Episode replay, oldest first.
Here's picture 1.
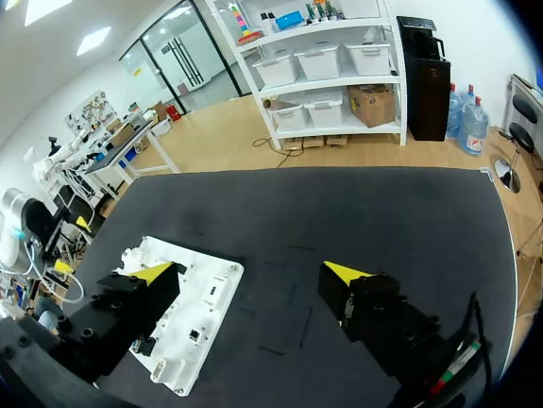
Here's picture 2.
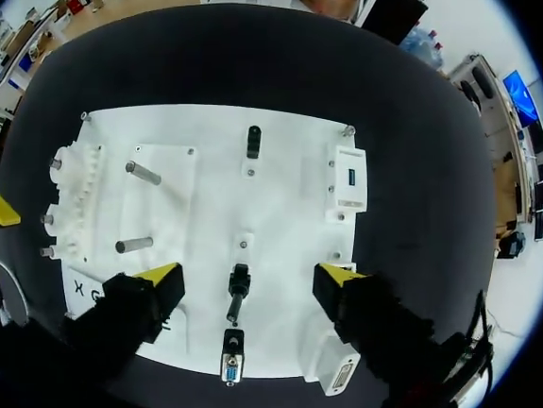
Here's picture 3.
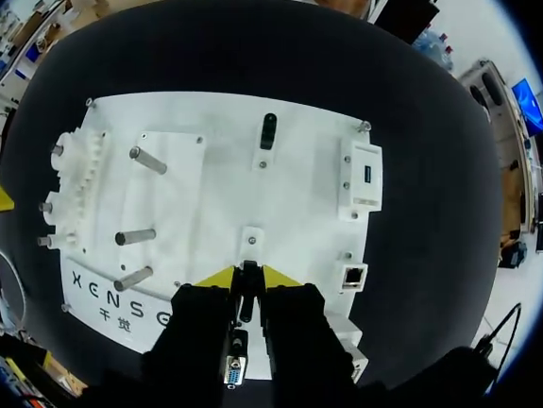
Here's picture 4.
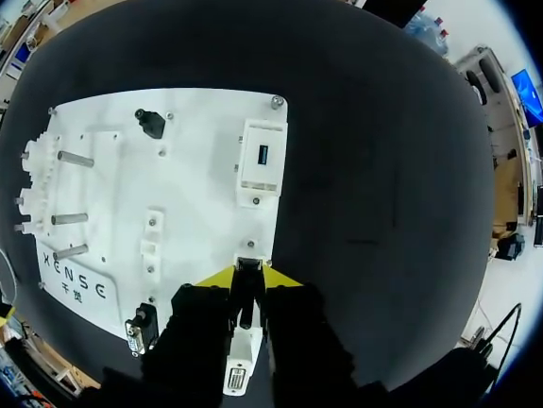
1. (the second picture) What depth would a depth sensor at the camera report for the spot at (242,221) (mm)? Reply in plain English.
Close to 151 mm.
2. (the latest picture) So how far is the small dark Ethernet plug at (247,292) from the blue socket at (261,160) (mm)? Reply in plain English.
approx 79 mm
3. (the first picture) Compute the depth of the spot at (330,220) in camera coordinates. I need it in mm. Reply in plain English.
The depth is 309 mm.
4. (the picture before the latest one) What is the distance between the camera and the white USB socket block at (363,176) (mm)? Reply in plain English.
Close to 132 mm.
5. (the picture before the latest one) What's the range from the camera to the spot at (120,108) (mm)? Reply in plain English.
Its depth is about 135 mm.
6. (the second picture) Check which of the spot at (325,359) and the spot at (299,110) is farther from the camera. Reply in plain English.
The spot at (299,110), I'd say.
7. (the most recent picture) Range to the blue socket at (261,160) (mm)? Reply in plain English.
I'd say 124 mm.
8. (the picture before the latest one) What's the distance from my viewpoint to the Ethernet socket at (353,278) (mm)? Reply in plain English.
Somewhere near 132 mm.
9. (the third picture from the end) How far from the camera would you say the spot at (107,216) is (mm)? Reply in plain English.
About 135 mm.
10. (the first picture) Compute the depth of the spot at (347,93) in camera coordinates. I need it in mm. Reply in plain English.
Approximately 1278 mm.
